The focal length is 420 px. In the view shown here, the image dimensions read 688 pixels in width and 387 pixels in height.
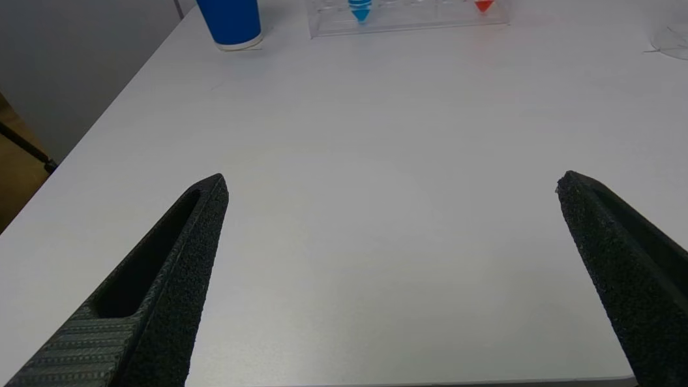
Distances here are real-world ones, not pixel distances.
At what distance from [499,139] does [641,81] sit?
0.17 meters

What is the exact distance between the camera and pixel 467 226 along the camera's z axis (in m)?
0.28

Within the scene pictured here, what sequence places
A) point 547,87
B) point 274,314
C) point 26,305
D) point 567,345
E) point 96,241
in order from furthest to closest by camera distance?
point 547,87 → point 96,241 → point 26,305 → point 274,314 → point 567,345

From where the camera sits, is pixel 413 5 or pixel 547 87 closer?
pixel 547 87

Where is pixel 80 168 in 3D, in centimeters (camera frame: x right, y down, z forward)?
(-23.6, -2.2, 38.8)

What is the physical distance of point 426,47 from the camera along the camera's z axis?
0.48 m

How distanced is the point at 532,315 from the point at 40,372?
229mm

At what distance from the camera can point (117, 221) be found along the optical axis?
0.33m

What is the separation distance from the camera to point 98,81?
0.83 metres

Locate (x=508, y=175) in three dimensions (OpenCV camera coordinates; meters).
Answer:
(0.126, -0.013, 0.316)

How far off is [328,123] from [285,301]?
18.8 centimetres

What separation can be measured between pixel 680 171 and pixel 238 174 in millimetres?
343

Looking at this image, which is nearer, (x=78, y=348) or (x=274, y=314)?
(x=78, y=348)

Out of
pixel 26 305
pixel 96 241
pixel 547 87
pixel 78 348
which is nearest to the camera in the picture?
pixel 78 348

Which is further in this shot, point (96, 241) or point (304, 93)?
point (304, 93)

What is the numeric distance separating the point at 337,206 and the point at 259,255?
6.6 centimetres

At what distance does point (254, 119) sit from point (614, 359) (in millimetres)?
343

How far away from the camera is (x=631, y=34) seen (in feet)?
1.48

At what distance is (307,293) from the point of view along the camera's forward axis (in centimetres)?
26.1

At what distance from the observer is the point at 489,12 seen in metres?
0.51

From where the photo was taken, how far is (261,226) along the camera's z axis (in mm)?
307

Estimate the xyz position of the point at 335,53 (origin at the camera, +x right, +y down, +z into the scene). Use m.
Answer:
(-0.009, -0.163, 0.492)

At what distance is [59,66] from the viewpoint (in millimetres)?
819
